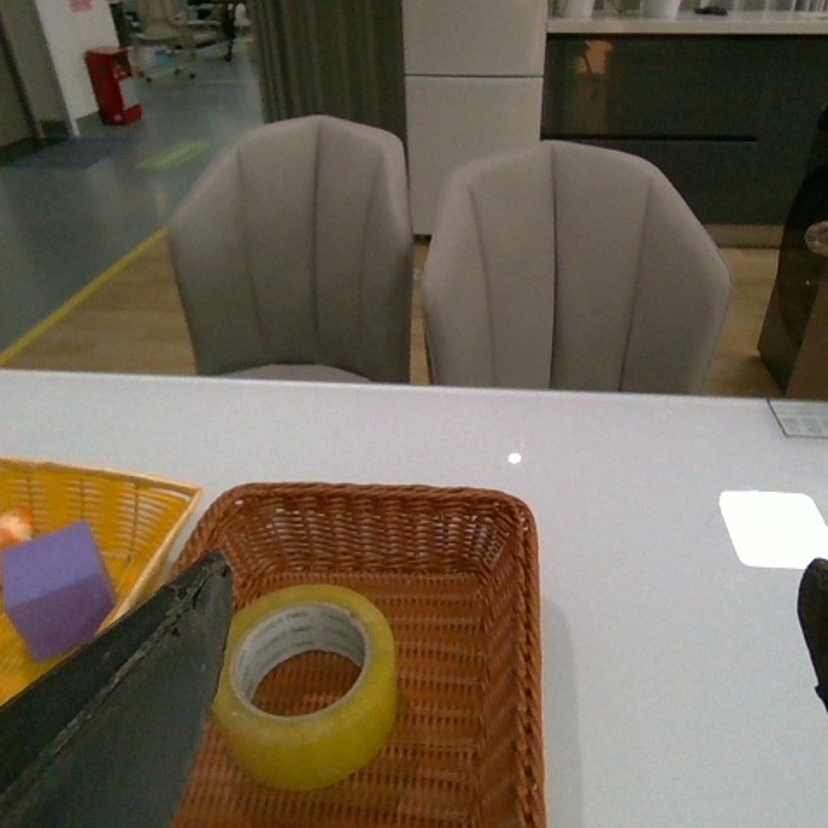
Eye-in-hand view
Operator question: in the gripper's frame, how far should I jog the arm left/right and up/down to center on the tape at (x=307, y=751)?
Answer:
Left by 0.090 m and down by 0.269 m.
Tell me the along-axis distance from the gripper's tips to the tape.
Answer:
Around 0.155 m.
